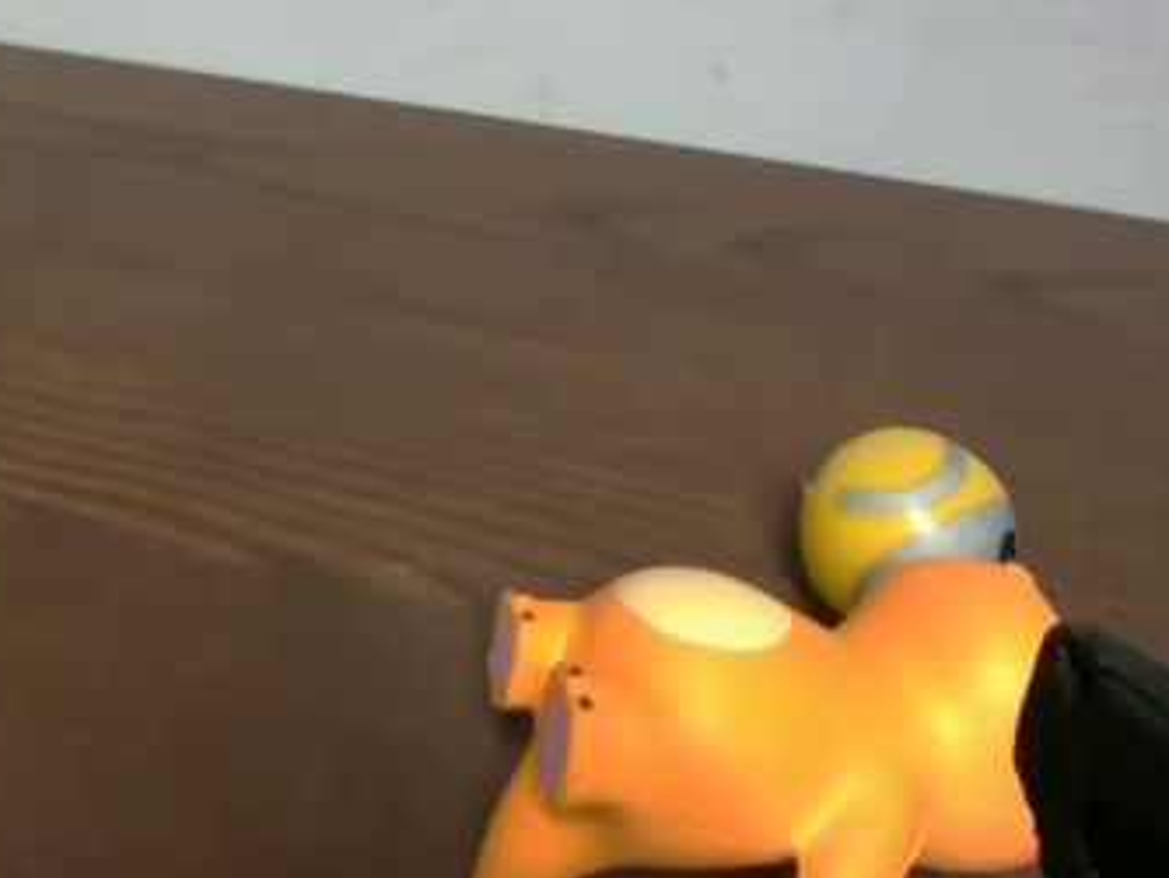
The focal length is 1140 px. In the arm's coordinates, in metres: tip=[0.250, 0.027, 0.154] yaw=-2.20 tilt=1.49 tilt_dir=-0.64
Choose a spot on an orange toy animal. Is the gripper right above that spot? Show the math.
Orange toy animal: pixel (754, 739)
Where the gripper would land: below the image
Gap right in the image: about 0.068 m
Gap up in the image: about 0.079 m
Image right, in the arm's axes = (cos(yaw), sin(yaw)) = (cos(-2.20), sin(-2.20)) = (-0.589, -0.808)
Image up, in the arm's axes = (-sin(yaw), cos(yaw)) = (0.808, -0.589)
Move = gap right * image right + gap up * image up = 0.068 * (-0.589, -0.808) + 0.079 * (0.808, -0.589) = (0.024, -0.101) m
Goal = tip + move = (0.250, 0.027) + (0.024, -0.101) = (0.274, -0.074) m
Distance to move = sqrt(0.024^2 + (-0.101)^2) = 0.104 m
Lined up (within 0.02 m)? 0.104 >= 0.02, so no
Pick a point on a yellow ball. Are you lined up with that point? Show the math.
Yellow ball: pixel (911, 505)
Where the gripper would land: below the image
Gap right in the image: about 0.131 m
Gap up in the image: about 0.163 m
Image right, in the arm's axes = (cos(yaw), sin(yaw)) = (cos(-2.20), sin(-2.20)) = (-0.589, -0.808)
Image up, in the arm's axes = (-sin(yaw), cos(yaw)) = (0.808, -0.589)
Move = gap right * image right + gap up * image up = 0.131 * (-0.589, -0.808) + 0.163 * (0.808, -0.589) = (0.055, -0.202) m
Goal = tip + move = (0.250, 0.027) + (0.055, -0.202) = (0.305, -0.175) m
Distance to move = sqrt(0.055^2 + (-0.202)^2) = 0.209 m
Lined up (within 0.02 m)? 0.209 >= 0.02, so no
